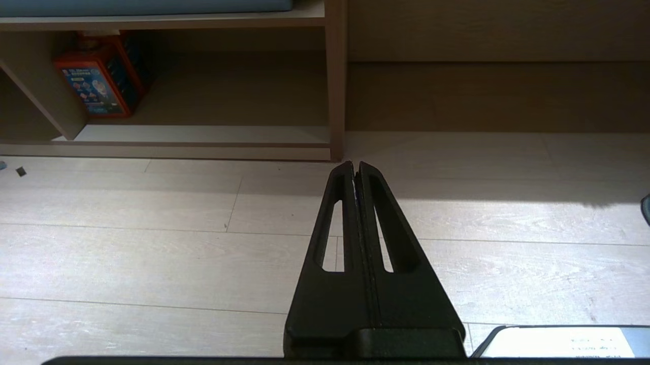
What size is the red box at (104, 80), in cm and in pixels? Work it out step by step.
Real size ≈ 15.4 cm
Opposite edges: (76, 94), (125, 70)
Size in the image = √((125 − 76)² + (94 − 70)²) = 55 px
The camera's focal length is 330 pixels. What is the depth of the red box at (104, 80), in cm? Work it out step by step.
Distance from the camera = focal length × real size / size in the image = 330 × 15.4 / 55 = 92.4 cm
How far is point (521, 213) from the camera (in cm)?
85.2
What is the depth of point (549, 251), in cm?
78.3
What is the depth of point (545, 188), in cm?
89.4
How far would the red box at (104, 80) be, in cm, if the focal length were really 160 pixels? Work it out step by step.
Distance from the camera = focal length × real size / size in the image = 160 × 15.4 / 55 = 44.8 cm
